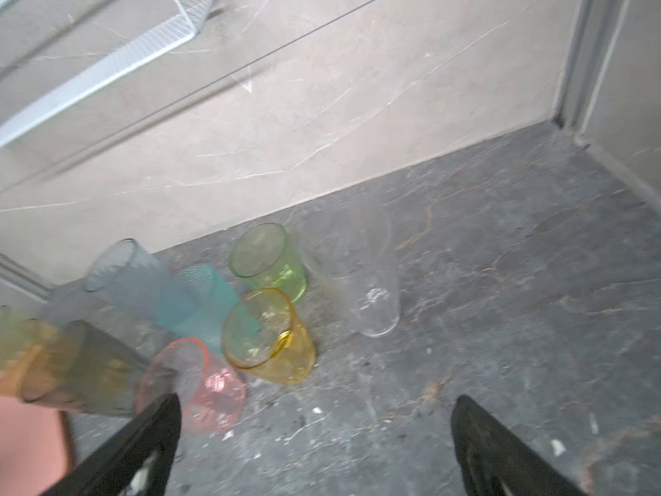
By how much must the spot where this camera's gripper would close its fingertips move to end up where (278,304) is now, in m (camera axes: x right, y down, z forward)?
(-0.054, 0.010, 0.220)

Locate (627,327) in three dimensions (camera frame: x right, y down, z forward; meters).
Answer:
(0.263, 0.066, 0.263)

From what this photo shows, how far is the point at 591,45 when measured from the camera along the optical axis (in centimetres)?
38.2

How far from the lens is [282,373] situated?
0.285 metres

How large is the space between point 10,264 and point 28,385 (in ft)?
1.964

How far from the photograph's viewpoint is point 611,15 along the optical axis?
359 mm

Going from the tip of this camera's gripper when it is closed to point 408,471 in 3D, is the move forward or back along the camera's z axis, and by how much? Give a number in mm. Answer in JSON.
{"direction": "forward", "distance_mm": 155}

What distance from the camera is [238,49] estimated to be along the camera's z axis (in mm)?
373

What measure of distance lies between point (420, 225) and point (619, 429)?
10.12 inches

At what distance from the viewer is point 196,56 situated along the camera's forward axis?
1.233ft

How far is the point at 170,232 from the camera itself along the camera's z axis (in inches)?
23.48

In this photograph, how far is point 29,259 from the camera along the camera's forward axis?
2.094 ft

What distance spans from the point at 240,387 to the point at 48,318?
0.604 meters

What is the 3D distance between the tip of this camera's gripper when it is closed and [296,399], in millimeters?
252

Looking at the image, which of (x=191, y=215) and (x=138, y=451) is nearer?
(x=138, y=451)

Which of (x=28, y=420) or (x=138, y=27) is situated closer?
(x=138, y=27)

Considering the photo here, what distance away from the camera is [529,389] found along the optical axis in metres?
0.257

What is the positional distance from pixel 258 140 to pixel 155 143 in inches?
6.92

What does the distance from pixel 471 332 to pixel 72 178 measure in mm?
693

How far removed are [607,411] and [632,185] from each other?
0.249 m

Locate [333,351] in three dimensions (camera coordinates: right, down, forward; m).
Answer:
(0.002, 0.118, 0.338)

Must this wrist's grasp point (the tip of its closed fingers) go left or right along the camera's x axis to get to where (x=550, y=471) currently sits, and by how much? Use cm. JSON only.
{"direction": "right", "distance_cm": 5.4}

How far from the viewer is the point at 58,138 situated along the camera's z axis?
0.439 meters

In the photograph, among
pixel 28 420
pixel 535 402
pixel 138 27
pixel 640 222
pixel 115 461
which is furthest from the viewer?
pixel 28 420

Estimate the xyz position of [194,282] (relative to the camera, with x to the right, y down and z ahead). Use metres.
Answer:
(-0.178, 0.042, 0.352)

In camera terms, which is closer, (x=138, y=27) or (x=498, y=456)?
(x=498, y=456)

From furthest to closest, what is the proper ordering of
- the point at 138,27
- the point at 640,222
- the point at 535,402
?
the point at 138,27
the point at 640,222
the point at 535,402
